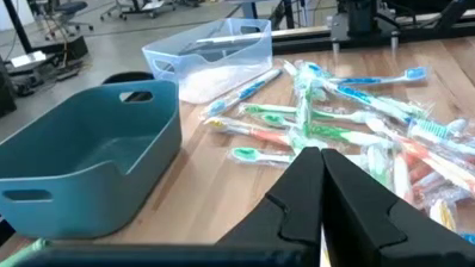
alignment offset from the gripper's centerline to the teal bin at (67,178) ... left by 19 cm, then down by 10 cm
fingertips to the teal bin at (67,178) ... 27 cm
